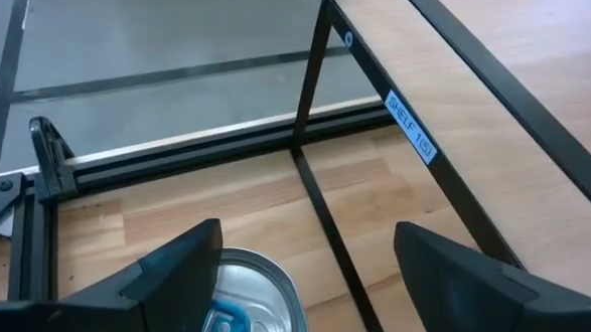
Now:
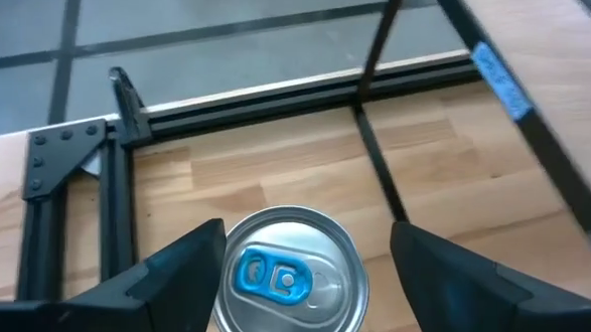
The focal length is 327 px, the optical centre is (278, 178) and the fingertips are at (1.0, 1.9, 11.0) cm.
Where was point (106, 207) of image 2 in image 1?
[17, 272]
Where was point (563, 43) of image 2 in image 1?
[458, 92]
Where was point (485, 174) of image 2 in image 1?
[420, 210]
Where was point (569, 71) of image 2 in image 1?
[466, 118]
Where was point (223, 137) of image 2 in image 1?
[157, 186]
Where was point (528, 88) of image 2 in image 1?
[432, 134]
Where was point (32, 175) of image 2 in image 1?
out of view
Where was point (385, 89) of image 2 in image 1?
[320, 131]
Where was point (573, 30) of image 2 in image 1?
[465, 80]
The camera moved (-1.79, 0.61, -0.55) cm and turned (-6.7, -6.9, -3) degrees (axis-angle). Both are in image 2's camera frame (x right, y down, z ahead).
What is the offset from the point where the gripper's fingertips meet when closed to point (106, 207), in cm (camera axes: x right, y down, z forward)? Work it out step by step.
Same point in image 1: (17, 272)
Lens distortion: small
Without the rotation = (17, 272) rotated by (6.7, 6.9, 3) degrees = (78, 215)
Disparity in x = 78 - 106 = -28 px
Pixels from centre = 78 - 278 = -200 px
Depth = (focal length * move right - pixels from centre * move ahead) / disparity = (327 * (-1.79) - (-200) * (-0.55)) / (-28) = (-585.33 - 110) / (-28) = -695.33 / (-28) = 24.8 cm
Right of the camera ≈ -13.2 cm
Down from the camera ≈ 2.3 cm
From the fingertips = (right, down, depth) - fingertips = (-13.2, 2.3, 24.8) - (1.0, 1.9, 11.0) = (-14.2, 0.4, 13.8) cm
Would the fingertips close on that exact spot? no
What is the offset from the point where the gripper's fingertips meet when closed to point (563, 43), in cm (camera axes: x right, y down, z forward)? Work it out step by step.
Same point in image 1: (458, 92)
Lens distortion: small
Without the rotation = (458, 92) rotated by (6.7, 6.9, 3) degrees = (528, 53)
Disparity in x = 528 - 563 = -35 px
Pixels from centre = 528 - 278 = 250 px
Depth = (focal length * move right - pixels from centre * move ahead) / disparity = (327 * (-1.79) - 250 * (-0.55)) / (-35) = (-585.33 - (-137.5)) / (-35) = -447.83 / (-35) = 12.8 cm
Right of the camera = (x - centre x) * depth / focal length = (563 - 278) * 12.8 / 327 = 11.2 cm
Down from the camera = (y - centre y) * depth / focal length = (43 - 178) * 12.8 / 327 = -5.3 cm
From the fingertips = (right, down, depth) - fingertips = (11.2, -5.3, 12.8) - (1.0, 1.9, 11.0) = (10.2, -7.2, 1.8) cm
Would the fingertips close on that exact spot? no
